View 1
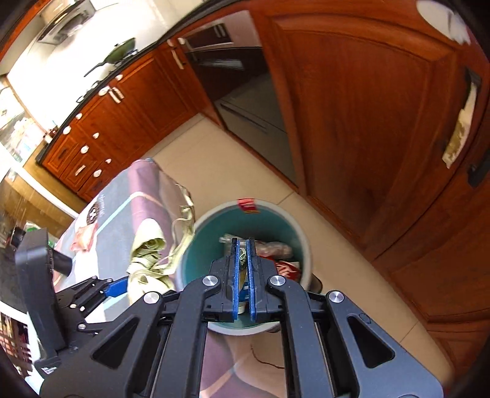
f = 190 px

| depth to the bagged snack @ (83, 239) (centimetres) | 34.8 |
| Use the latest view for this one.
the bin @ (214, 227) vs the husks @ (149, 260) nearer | husks |
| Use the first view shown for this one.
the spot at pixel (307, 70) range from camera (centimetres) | 24.2 |
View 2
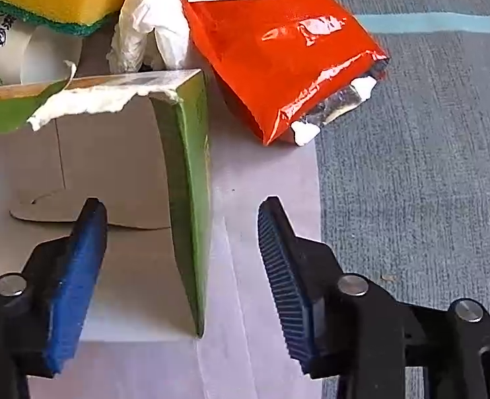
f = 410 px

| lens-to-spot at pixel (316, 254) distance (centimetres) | 9.8 |
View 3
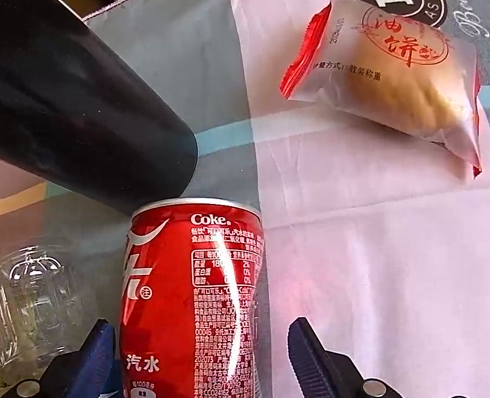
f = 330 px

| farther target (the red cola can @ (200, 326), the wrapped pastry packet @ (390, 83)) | wrapped pastry packet |
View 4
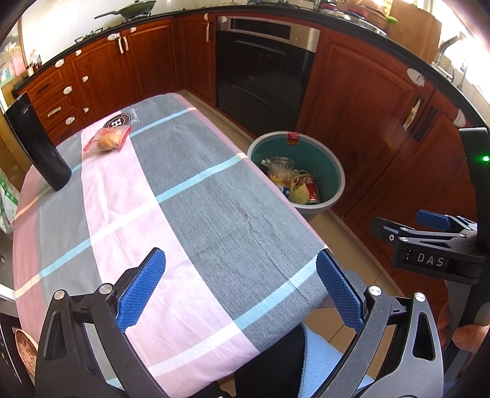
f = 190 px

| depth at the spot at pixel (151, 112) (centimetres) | 41.3 |
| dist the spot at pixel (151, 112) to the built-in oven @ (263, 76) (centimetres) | 50.3 |
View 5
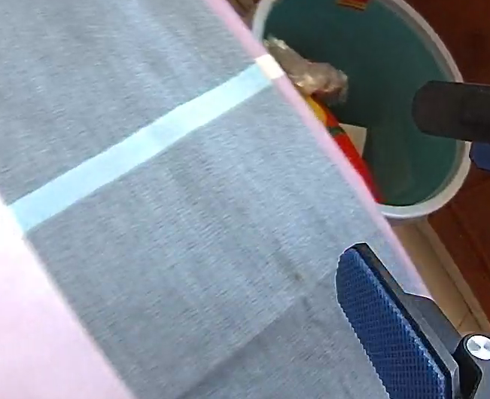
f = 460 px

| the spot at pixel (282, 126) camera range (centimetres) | 25.2 |
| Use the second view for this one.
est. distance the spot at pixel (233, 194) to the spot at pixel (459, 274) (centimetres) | 11.1 |
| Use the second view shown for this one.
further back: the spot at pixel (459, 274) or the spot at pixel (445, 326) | spot at pixel (459, 274) |
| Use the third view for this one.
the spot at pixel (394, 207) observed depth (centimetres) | 13.8 |
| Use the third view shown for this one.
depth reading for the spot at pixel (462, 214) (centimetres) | 12.7 |
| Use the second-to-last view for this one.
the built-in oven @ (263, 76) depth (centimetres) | 66.1 |
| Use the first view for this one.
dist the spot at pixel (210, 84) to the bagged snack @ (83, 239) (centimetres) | 72.6 |
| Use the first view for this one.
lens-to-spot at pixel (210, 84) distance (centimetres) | 68.0 |
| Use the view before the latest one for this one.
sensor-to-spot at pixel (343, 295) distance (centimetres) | 7.2 |
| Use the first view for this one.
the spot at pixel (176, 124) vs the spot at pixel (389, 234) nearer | spot at pixel (389, 234) |
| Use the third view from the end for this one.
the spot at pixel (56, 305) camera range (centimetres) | 12.3 |
